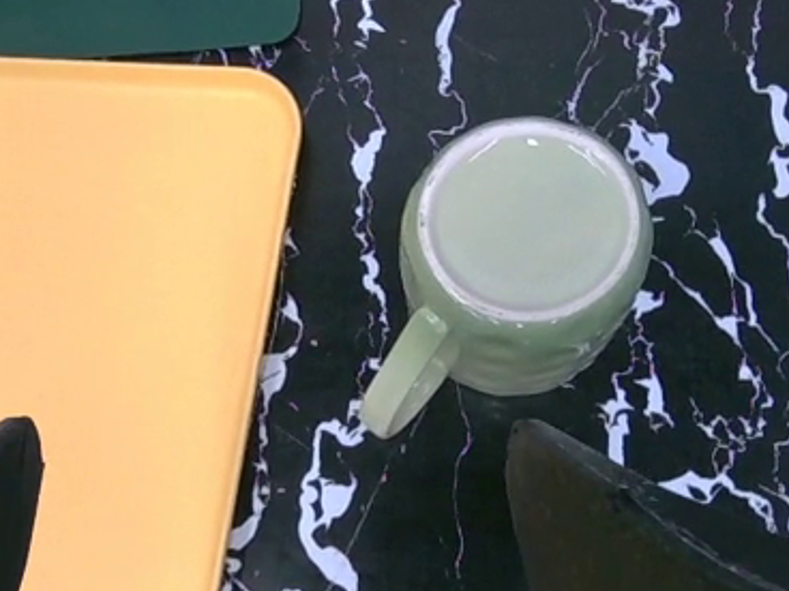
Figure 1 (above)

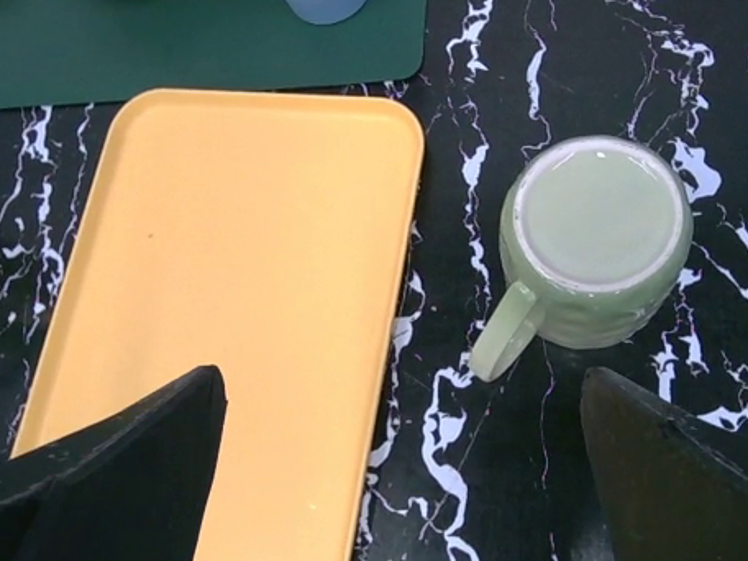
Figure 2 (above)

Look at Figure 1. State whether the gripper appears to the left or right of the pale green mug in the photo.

Left.

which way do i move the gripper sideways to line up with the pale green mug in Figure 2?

Right.

